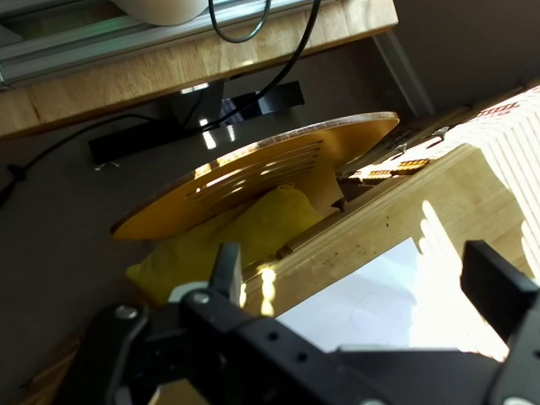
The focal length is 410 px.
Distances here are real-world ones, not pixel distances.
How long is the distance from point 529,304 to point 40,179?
1337mm

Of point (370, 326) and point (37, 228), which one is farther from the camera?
point (37, 228)

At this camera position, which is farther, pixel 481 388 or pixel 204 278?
pixel 204 278

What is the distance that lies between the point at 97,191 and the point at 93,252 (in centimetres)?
18.5

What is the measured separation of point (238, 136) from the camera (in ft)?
4.264

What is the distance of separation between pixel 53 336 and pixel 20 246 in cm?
28.7

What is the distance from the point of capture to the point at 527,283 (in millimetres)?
125

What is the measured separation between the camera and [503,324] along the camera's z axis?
0.130m

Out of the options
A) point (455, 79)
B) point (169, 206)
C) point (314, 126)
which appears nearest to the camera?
point (314, 126)

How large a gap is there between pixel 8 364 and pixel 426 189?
1.293 meters

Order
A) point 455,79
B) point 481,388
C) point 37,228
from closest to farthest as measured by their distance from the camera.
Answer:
point 481,388 → point 455,79 → point 37,228

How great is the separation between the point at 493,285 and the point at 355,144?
56.5 centimetres

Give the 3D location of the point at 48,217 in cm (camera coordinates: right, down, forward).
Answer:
(-65.5, 4.6, 122.9)

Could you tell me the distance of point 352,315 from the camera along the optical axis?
593 mm

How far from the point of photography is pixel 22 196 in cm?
121.7

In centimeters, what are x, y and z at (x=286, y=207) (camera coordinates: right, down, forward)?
(3.2, 1.1, 81.5)

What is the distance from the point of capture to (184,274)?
2.744 feet

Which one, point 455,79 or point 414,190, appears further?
point 455,79

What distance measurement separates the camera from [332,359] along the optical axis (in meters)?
0.084

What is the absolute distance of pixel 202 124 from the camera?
126.7cm

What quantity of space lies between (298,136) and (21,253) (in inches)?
41.92

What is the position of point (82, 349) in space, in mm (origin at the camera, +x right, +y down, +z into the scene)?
(-43, 33, 94)

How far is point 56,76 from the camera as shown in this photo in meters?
0.515
